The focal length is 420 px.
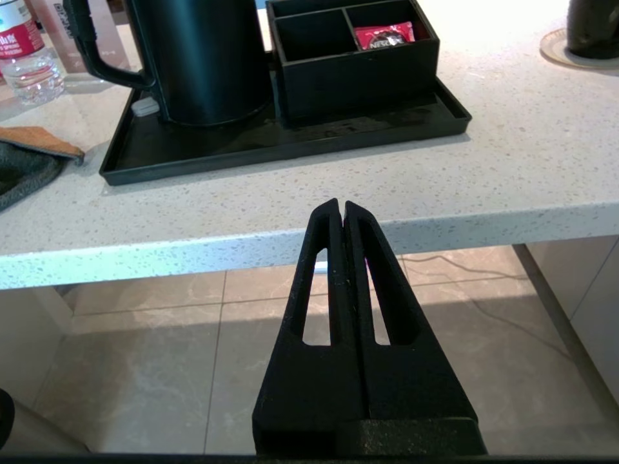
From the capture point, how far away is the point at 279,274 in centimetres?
144.7

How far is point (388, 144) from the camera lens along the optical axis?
41.1 cm

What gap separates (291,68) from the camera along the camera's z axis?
1.376ft

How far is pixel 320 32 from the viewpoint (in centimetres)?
47.8

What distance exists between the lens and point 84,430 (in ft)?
3.654

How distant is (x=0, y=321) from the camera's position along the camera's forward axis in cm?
110.0

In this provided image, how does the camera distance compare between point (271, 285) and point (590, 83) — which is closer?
point (590, 83)

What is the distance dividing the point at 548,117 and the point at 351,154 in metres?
0.207

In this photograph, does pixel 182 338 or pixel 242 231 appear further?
pixel 182 338

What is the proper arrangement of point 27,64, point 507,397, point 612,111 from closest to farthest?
point 612,111, point 27,64, point 507,397

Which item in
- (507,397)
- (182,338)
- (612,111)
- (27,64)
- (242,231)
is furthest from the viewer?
(182,338)

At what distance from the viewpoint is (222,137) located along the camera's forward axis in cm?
44.3

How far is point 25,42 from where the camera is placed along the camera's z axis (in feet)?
1.661

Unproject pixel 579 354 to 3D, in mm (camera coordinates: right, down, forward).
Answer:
(740, 334, 1134)

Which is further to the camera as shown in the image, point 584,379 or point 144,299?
point 144,299

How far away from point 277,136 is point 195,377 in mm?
971

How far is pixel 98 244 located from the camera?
13.38 inches

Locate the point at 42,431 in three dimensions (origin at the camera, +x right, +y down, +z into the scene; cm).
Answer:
(-59.5, 44.5, 91.2)

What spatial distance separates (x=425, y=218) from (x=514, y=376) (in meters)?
0.987

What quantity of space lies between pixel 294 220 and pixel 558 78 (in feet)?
1.213

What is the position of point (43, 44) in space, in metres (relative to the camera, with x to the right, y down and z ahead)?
(-0.339, -0.240, 0.527)

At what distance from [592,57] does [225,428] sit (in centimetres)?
109.6

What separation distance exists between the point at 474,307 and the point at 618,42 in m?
0.911
